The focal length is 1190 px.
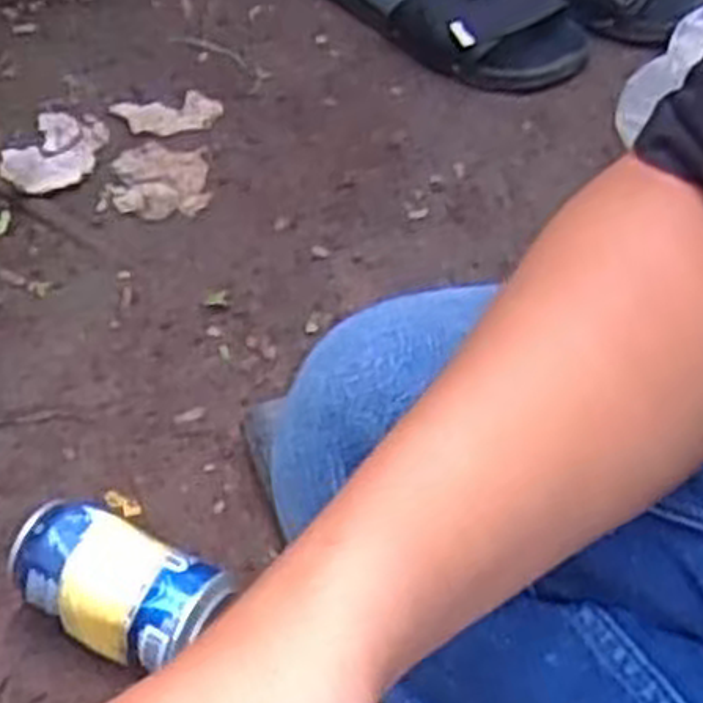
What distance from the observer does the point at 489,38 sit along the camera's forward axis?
0.93 metres

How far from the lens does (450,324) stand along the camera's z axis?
45.1 cm

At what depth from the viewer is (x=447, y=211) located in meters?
0.86

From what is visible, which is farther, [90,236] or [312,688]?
[90,236]

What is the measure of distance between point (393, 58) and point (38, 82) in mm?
285

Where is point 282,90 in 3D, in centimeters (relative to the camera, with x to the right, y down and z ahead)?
(-5.6, -21.0, 95.4)

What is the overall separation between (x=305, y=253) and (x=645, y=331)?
48.6 cm

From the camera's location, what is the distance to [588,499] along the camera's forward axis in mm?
368

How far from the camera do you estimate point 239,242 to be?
2.775 ft

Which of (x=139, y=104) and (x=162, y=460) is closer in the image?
(x=162, y=460)

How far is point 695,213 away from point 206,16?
709 mm

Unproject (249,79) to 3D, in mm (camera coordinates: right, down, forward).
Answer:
(-83, -221, 964)

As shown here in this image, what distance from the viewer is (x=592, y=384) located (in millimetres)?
364

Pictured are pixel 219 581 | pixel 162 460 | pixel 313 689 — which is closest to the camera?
pixel 313 689

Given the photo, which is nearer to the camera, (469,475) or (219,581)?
(469,475)

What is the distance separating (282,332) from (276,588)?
0.49 meters

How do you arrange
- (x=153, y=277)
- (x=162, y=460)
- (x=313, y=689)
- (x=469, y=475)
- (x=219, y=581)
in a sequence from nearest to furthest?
(x=313, y=689) < (x=469, y=475) < (x=219, y=581) < (x=162, y=460) < (x=153, y=277)

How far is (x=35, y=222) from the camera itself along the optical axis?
0.86 metres

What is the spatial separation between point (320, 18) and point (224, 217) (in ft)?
0.77

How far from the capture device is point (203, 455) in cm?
73.8

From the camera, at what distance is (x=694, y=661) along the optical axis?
1.470 ft

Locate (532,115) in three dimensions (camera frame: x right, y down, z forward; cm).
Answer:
(14.0, -18.3, 92.2)

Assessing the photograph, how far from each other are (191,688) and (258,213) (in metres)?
0.60
